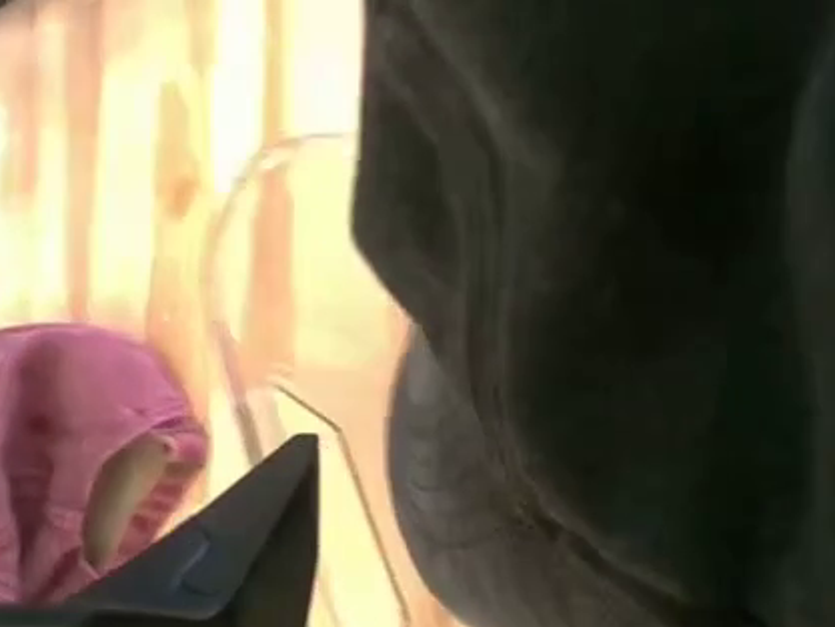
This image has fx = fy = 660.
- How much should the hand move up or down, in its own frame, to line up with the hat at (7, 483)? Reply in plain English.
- The up/down move of the end effector in its own frame that lines it up with the hat at (7, 483) is 8.6 centimeters down.
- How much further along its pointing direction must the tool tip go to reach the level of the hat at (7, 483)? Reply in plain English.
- For the fingertips to be even with the hat at (7, 483), the arm must advance 13.7 centimeters.
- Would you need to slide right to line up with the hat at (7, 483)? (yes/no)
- No
